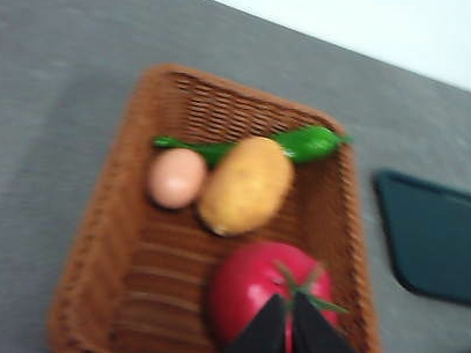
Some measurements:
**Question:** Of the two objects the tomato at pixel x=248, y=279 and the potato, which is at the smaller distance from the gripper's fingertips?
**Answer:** tomato

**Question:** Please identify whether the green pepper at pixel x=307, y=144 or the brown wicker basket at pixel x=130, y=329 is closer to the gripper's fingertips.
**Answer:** brown wicker basket

